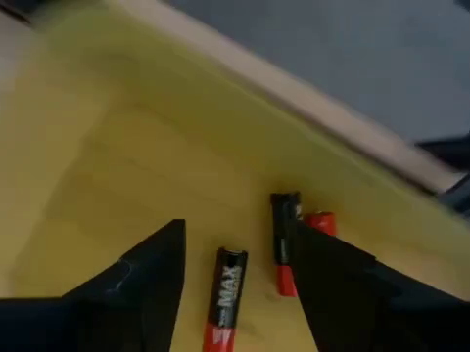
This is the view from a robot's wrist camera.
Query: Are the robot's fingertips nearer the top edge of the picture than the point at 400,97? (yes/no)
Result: No.
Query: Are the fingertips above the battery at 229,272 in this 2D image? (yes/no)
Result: Yes.
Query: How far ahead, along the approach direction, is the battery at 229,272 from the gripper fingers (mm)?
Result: ~27mm.
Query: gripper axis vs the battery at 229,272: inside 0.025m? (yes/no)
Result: No.
